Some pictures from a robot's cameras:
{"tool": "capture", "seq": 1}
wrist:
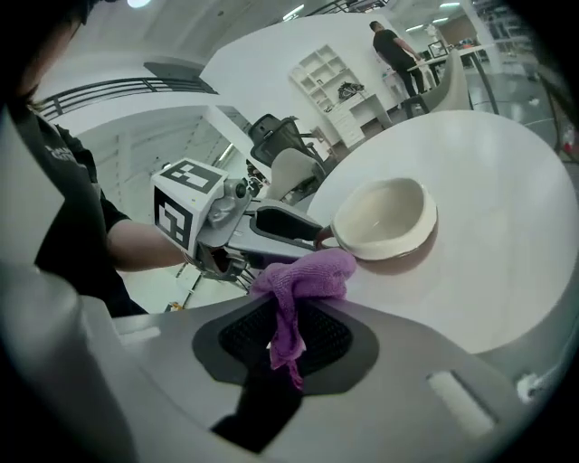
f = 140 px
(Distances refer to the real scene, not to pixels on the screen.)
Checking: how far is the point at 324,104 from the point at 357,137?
Best guess: 99 cm.
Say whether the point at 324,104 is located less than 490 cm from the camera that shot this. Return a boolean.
True
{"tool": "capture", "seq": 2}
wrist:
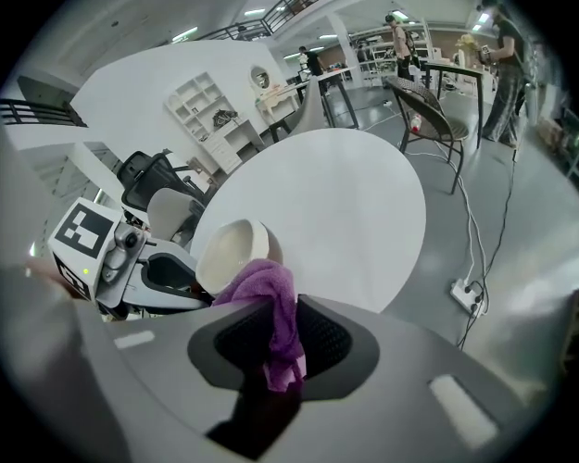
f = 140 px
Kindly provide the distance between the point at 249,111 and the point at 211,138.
approx 128 cm
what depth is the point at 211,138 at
Somewhere near 209 cm.
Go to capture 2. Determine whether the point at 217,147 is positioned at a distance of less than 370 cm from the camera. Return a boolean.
True
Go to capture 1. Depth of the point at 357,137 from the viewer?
Around 218 cm.
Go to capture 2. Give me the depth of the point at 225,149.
Somewhere near 232 cm.
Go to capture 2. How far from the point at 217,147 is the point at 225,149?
Close to 16 cm.
